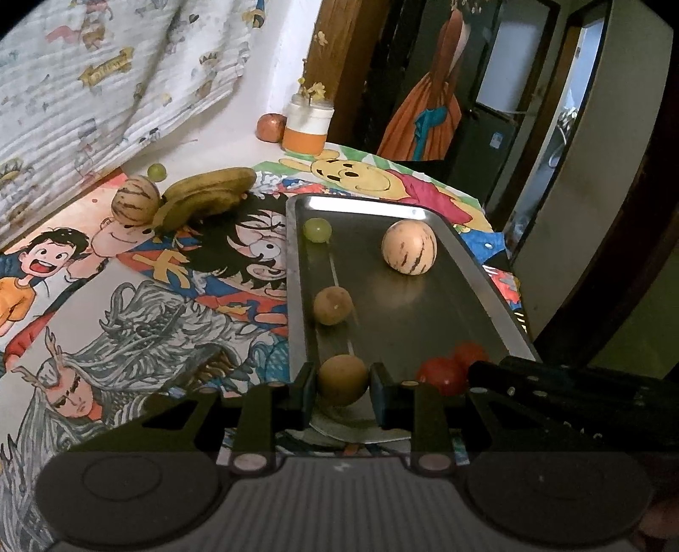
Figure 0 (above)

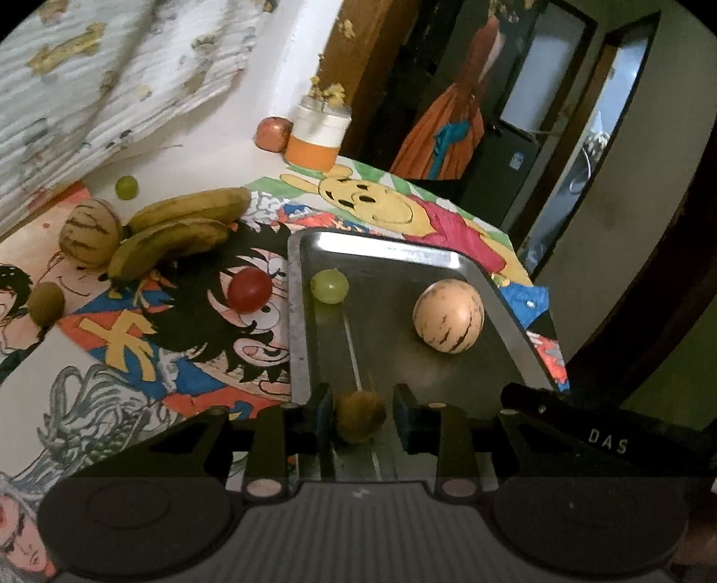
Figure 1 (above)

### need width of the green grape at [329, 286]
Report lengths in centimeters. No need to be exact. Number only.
3

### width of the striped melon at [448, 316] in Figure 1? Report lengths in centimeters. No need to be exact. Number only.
5

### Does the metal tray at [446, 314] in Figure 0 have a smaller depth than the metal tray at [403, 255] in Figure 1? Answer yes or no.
yes

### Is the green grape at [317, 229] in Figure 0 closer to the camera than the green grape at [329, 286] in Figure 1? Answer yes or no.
no

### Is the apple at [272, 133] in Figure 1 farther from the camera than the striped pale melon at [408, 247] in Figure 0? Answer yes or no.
yes

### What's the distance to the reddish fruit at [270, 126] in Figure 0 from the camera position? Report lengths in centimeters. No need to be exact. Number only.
53

